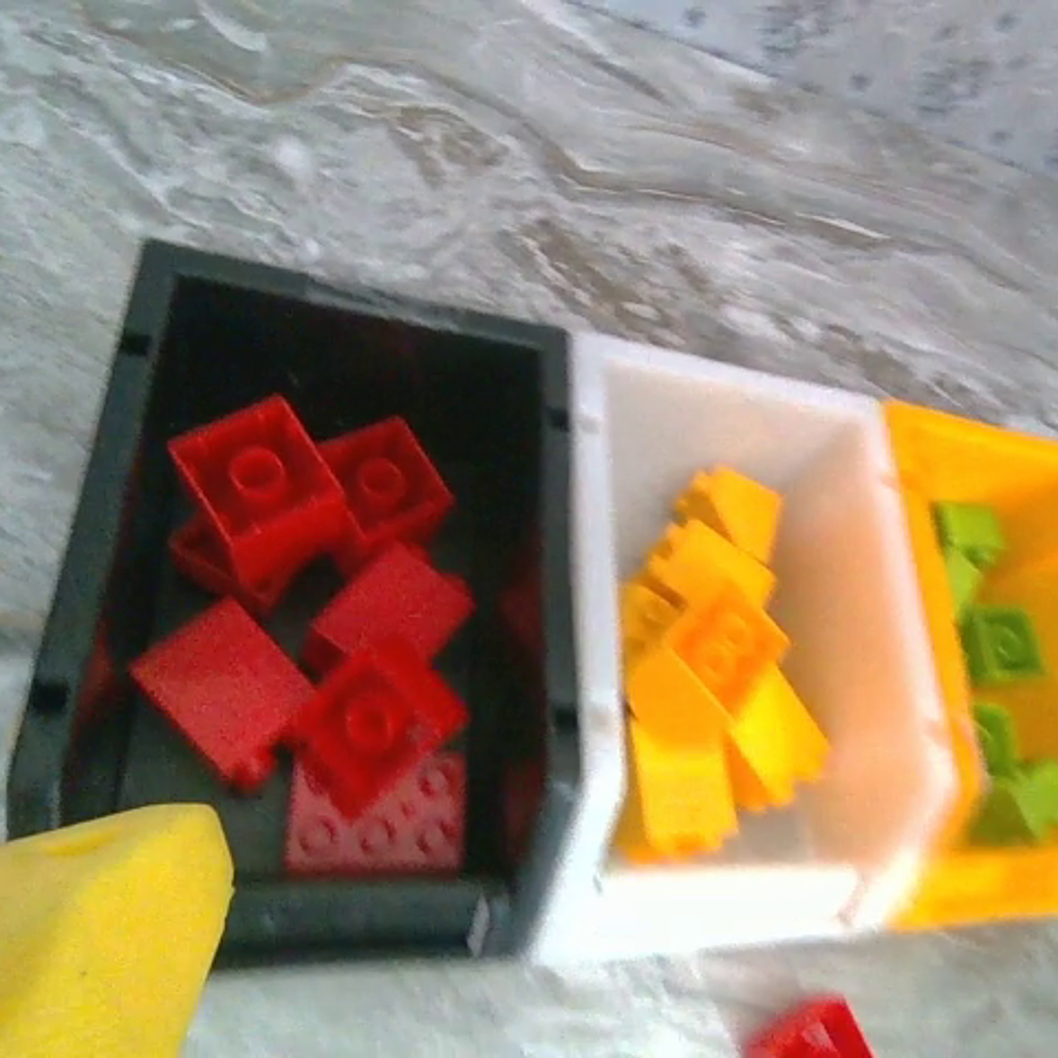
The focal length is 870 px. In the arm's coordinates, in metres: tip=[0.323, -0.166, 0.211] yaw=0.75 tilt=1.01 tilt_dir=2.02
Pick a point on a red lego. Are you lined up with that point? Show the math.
Red lego: at (217, 677)
Going straight down, the gripper lands at: (396, 938)
Error right in the image ≈ -0.056 m
Error up in the image ≈ 0.062 m
Image right, in the arm's axes = (cos(yaw), sin(yaw)) = (cos(0.75), sin(0.75)) = (0.732, 0.682)
Image up, in the arm's axes = (-sin(yaw), cos(yaw)) = (-0.682, 0.732)
Move = error right * image right + error up * image up = -0.056 * (0.732, 0.682) + 0.062 * (-0.682, 0.732) = (-0.083, 0.007) m
Target = tip + move = (0.323, -0.166) + (-0.083, 0.007) = (0.240, -0.159) m
Distance to move = sqrt((-0.083)^2 + 0.007^2) = 0.083 m
Lined up (within 0.02 m)? 0.083 >= 0.02, so no
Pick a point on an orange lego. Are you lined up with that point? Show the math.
Orange lego: at (719, 497)
Going straight down, the gripper lands at: (396, 938)
Error right in the image ≈ 0.099 m
Error up in the image ≈ 0.154 m
Image right, in the arm's axes = (cos(yaw), sin(yaw)) = (cos(0.75), sin(0.75)) = (0.732, 0.682)
Image up, in the arm's axes = (-sin(yaw), cos(yaw)) = (-0.682, 0.732)
Move = error right * image right + error up * image up = 0.099 * (0.732, 0.682) + 0.154 * (-0.682, 0.732) = (-0.033, 0.180) m
Target = tip + move = (0.323, -0.166) + (-0.033, 0.180) = (0.290, 0.014) m
Distance to move = sqrt((-0.033)^2 + 0.180^2) = 0.183 m
Lined up (within 0.02 m)? 0.183 >= 0.02, so no
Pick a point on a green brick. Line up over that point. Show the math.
Green brick: at (999, 638)
Going straight down, the gripper lands at: (396, 938)
Error right in the image ≈ 0.240 m
Error up in the image ≈ 0.125 m
Image right, in the arm's axes = (cos(yaw), sin(yaw)) = (cos(0.75), sin(0.75)) = (0.732, 0.682)
Image up, in the arm's axes = (-sin(yaw), cos(yaw)) = (-0.682, 0.732)
Move = error right * image right + error up * image up = 0.240 * (0.732, 0.682) + 0.125 * (-0.682, 0.732) = (0.090, 0.255) m
Target = tip + move = (0.323, -0.166) + (0.090, 0.255) = (0.413, 0.089) m
Distance to move = sqrt(0.090^2 + 0.255^2) = 0.270 m
Lined up already (within 0.02 m)? 0.270 >= 0.02, so no
